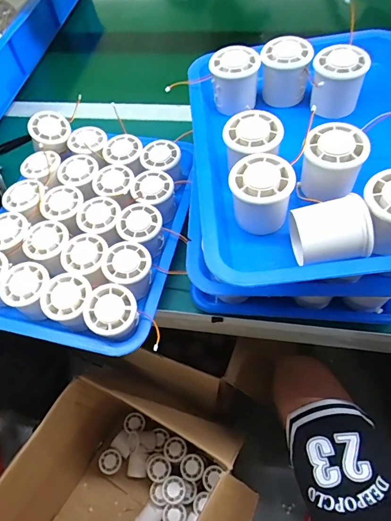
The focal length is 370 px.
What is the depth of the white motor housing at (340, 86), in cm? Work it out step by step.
Edge pixels: (340, 44), (340, 118)
Real size ≈ 8.4 cm
Size in the image = 118 − 44 = 74 px
Distance = focal length × real size ÷ size in the image = 370 × 8.4 ÷ 74 = 42.0 cm
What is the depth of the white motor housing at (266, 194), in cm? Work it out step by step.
Edge pixels: (262, 153), (262, 235)
Real size ≈ 7.7 cm
Size in the image = 235 − 153 = 82 px
Distance = focal length × real size ÷ size in the image = 370 × 7.7 ÷ 82 = 34.7 cm
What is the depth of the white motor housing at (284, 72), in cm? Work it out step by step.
Edge pixels: (287, 35), (287, 107)
Real size ≈ 8.7 cm
Size in the image = 107 − 35 = 72 px
Distance = focal length × real size ÷ size in the image = 370 × 8.7 ÷ 72 = 44.7 cm
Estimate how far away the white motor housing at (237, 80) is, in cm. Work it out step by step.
Edge pixels: (232, 45), (231, 116)
Real size ≈ 8.4 cm
Size in the image = √((232 − 231)² + (116 − 45)²) = 71 px
Distance = focal length × real size ÷ size in the image = 370 × 8.4 ÷ 71 = 43.8 cm
